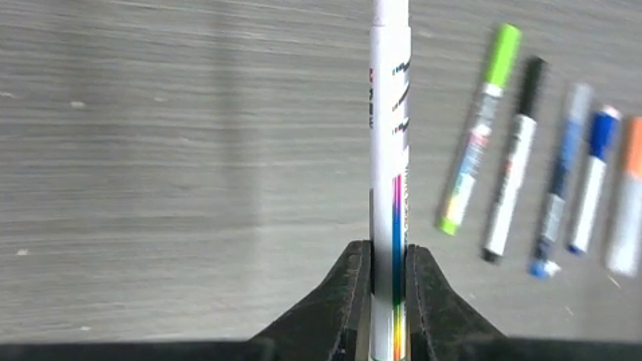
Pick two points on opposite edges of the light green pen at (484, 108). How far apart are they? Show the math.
Real size ≈ 14.2 cm
Endpoints: (445, 231), (511, 25)
Apparent size = √((511 − 445)² + (231 − 25)²) = 216 px
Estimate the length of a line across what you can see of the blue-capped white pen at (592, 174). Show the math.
Real size ≈ 10.9 cm
Endpoints: (573, 252), (609, 106)
Apparent size = √((609 − 573)² + (252 − 106)²) = 150 px
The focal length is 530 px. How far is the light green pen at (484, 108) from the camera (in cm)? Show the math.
Distance = focal length × real size / apparent size = 530 × 14.2 / 216 = 34.8 cm
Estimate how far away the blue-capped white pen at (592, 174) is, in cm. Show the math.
Distance = focal length × real size / apparent size = 530 × 10.9 / 150 = 38.5 cm
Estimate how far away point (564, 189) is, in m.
0.370
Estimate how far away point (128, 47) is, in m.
0.257
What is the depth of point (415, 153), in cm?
32.7
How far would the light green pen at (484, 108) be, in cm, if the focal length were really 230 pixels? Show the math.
Distance = focal length × real size / apparent size = 230 × 14.2 / 216 = 15.1 cm
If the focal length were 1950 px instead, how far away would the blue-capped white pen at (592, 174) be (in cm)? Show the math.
Distance = focal length × real size / apparent size = 1950 × 10.9 / 150 = 141.7 cm
